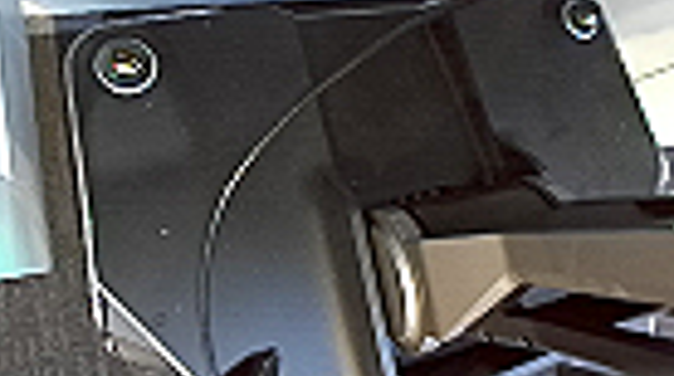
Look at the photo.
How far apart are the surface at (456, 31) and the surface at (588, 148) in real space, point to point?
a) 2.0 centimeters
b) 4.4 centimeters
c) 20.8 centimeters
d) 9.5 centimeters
c) 20.8 centimeters
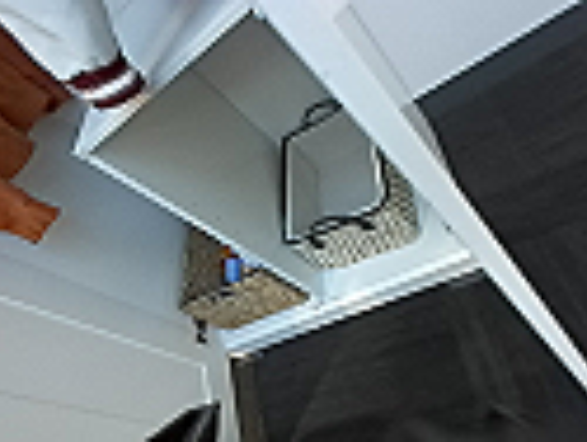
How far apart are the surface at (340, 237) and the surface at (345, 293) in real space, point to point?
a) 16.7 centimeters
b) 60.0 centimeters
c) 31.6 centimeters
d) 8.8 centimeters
a) 16.7 centimeters
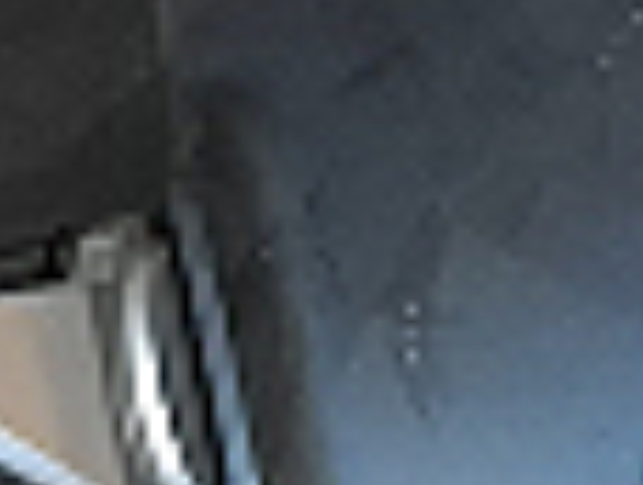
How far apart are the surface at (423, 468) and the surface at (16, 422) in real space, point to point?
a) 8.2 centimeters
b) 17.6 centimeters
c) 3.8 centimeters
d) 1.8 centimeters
b) 17.6 centimeters
